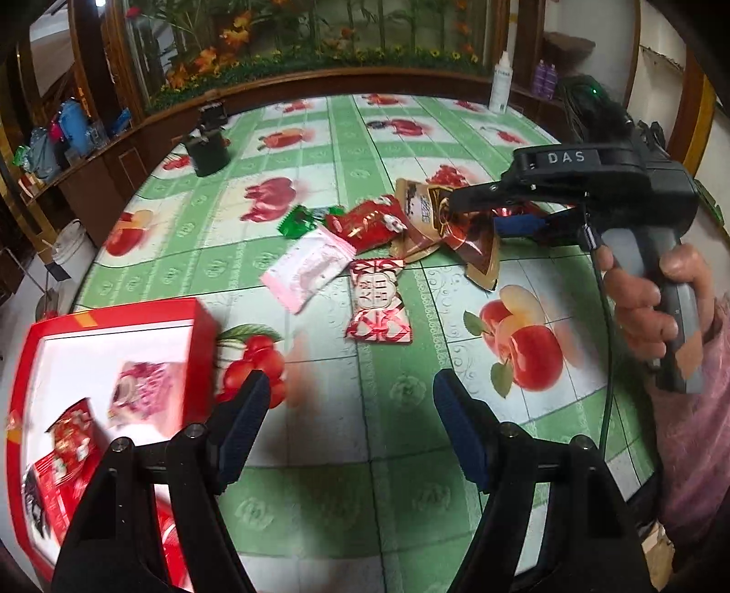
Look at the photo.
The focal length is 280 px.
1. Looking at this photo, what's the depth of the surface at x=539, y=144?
Roughly 41.4 cm.
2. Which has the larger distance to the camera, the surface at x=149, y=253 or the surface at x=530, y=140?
I think the surface at x=530, y=140.
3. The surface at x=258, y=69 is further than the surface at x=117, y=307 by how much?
My estimate is 73.9 cm.
